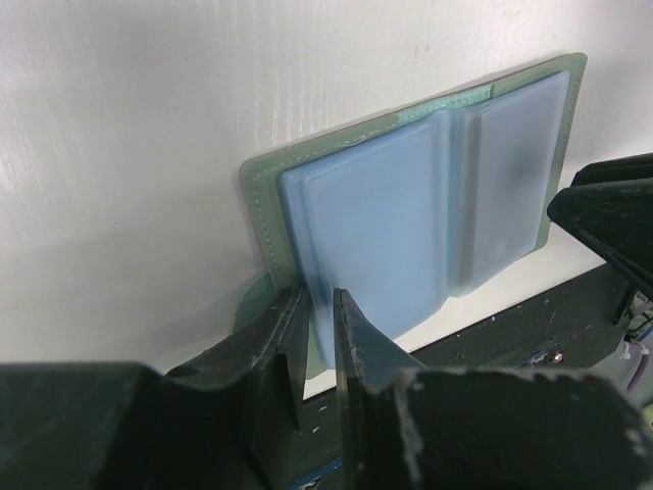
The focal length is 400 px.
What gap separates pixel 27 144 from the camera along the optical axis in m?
0.093

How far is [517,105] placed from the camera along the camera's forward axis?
16.2 cm

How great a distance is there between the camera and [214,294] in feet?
0.454

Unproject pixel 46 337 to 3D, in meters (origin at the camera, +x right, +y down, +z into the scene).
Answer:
(-0.084, 0.026, 0.116)

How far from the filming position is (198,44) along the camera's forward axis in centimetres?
10.2

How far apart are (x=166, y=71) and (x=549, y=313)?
29.1 centimetres

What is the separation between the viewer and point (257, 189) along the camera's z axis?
0.127 m

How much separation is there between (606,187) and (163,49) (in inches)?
5.86

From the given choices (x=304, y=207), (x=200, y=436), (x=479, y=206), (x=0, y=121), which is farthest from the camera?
(x=479, y=206)

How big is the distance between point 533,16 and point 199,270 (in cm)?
15.7

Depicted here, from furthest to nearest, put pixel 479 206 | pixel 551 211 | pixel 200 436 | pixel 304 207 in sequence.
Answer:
pixel 479 206, pixel 551 211, pixel 304 207, pixel 200 436

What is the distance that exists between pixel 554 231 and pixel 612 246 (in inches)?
3.98

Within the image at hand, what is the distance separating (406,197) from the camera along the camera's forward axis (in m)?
0.155

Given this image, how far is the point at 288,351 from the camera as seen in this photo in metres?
0.103

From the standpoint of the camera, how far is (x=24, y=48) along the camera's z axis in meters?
0.086

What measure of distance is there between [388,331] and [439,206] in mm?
62

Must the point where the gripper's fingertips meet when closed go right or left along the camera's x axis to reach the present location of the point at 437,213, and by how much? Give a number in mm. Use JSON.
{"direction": "right", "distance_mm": 49}

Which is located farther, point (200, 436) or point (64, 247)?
point (64, 247)

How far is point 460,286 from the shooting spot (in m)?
0.200

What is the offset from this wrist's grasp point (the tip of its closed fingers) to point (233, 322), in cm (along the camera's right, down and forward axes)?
(-3.2, 1.1, -0.2)

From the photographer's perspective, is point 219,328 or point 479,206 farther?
point 479,206

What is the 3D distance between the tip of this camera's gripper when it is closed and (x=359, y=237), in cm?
2.6

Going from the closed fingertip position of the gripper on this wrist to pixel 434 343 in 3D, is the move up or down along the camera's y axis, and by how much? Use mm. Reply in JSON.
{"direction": "down", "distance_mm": 38}

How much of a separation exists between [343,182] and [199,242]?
0.168 feet

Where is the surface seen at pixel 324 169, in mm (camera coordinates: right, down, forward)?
(-2, -26, 131)

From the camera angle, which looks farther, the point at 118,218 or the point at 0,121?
the point at 118,218

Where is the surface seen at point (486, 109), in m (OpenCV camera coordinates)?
(0.060, -0.054, 0.154)
